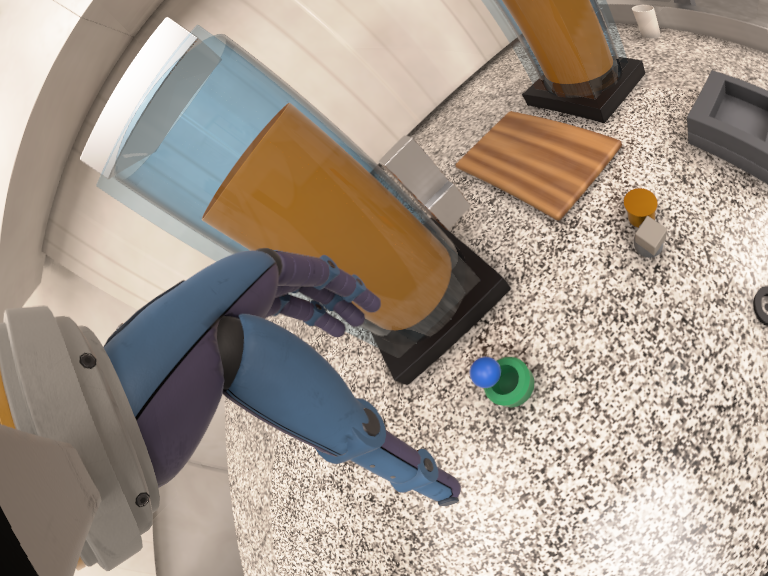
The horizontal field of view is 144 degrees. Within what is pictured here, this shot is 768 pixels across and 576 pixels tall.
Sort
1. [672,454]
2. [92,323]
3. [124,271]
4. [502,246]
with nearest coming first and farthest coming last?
[672,454] → [502,246] → [124,271] → [92,323]

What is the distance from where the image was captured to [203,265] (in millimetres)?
1005

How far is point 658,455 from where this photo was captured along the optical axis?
22.6cm

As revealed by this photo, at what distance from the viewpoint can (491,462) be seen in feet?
1.241

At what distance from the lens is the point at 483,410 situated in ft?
1.410

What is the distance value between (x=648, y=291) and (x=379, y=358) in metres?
0.516

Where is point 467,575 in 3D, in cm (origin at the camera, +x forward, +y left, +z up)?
(29.5, -12.2, -42.1)

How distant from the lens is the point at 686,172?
1.051 feet

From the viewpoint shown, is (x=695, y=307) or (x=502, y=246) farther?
(x=502, y=246)

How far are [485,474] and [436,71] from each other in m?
1.168

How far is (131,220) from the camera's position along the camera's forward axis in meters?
0.798

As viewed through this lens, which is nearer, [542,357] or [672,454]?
[672,454]

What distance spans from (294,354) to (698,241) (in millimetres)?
547

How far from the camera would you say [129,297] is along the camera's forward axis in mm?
935

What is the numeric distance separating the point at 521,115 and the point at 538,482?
798 mm

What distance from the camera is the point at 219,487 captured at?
1903 mm

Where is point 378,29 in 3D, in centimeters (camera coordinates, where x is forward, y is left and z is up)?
(74.8, 1.8, 84.3)

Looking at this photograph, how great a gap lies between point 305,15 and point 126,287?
1169 millimetres

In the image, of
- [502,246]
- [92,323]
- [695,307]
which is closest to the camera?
[695,307]

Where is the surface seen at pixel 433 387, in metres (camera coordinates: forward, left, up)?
(0.511, -0.086, -0.174)

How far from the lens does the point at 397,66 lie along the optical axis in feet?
2.775

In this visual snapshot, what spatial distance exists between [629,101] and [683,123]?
15.4 centimetres

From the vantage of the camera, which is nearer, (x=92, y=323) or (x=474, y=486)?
(x=474, y=486)
